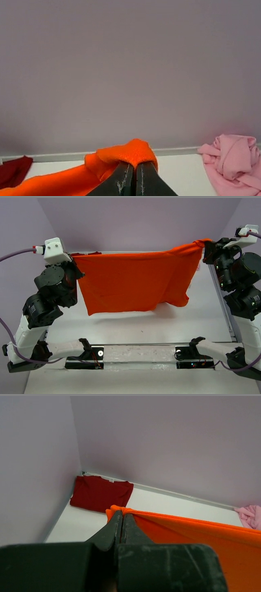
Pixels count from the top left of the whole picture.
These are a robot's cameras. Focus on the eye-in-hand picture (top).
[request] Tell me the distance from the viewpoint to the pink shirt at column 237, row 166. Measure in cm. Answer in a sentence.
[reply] I'd estimate 68.4 centimeters.
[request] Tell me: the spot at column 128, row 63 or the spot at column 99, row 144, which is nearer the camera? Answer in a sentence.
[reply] Pretty sure it's the spot at column 128, row 63.
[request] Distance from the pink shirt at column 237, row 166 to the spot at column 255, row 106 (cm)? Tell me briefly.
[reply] Around 17.5 centimeters, point to point.
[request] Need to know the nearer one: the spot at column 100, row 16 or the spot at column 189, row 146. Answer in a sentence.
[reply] The spot at column 100, row 16 sits closer.
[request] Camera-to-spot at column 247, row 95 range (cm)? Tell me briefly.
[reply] About 70.5 centimeters from the camera.
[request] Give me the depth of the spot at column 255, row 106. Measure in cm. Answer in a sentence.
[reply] It's roughly 72.3 centimeters from the lens.
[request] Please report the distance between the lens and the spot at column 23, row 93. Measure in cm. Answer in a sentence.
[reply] The camera is 79.2 centimeters from the spot at column 23, row 93.
